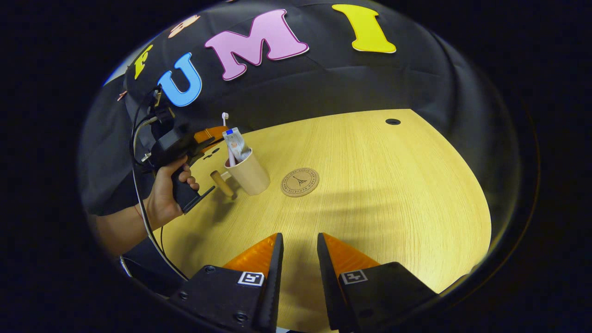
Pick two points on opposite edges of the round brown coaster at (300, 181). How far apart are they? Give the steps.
Real size ≈ 8.7 cm
Edge pixels: (281, 187), (318, 177)
Size in the image = √((318 - 281)² + (187 - 177)²) = 38 px
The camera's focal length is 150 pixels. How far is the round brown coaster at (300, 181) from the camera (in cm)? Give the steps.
Depth = focal length · real size / size in the image = 150 · 8.7 / 38 = 34.3 cm
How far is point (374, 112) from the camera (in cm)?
49.6
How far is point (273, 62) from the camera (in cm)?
40.7
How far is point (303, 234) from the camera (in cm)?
21.8
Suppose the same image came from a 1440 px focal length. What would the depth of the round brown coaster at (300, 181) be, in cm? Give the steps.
Depth = focal length · real size / size in the image = 1440 · 8.7 / 38 = 329.7 cm
